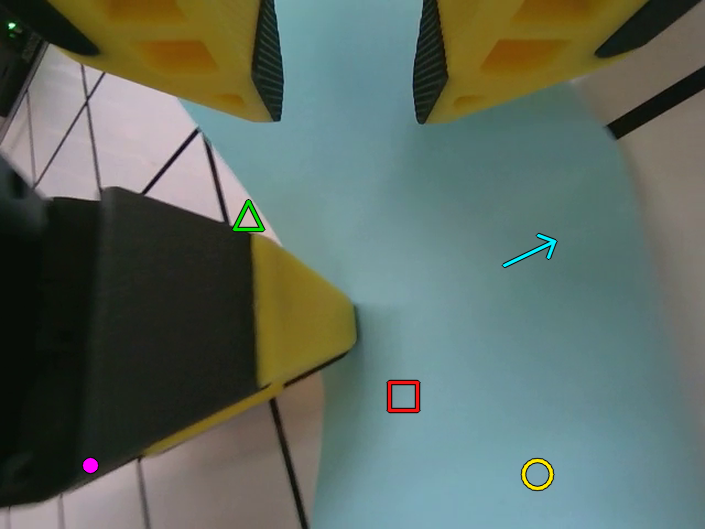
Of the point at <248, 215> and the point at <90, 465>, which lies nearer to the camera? the point at <90, 465>
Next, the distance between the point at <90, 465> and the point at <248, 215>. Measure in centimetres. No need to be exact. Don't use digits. ten centimetres
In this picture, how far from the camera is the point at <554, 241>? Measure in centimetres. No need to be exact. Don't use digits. ten centimetres
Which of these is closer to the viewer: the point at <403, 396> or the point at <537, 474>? the point at <537, 474>
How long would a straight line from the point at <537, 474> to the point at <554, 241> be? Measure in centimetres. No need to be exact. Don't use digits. five centimetres
